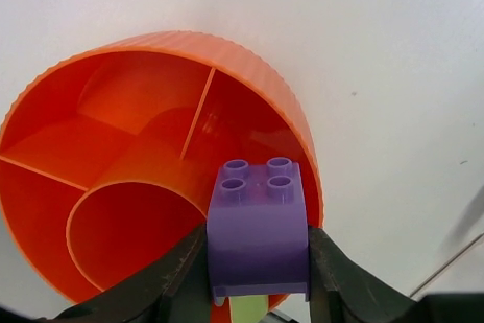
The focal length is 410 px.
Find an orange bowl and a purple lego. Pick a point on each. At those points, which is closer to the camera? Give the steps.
Orange bowl: pixel (115, 143), depth: about 22.3 cm
Purple lego: pixel (257, 217), depth: about 13.4 cm
Compare the depths: 13.4 < 22.3
Closer to the camera: purple lego
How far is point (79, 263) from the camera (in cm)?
16.8
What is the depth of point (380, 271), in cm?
31.3
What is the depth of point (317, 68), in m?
0.245
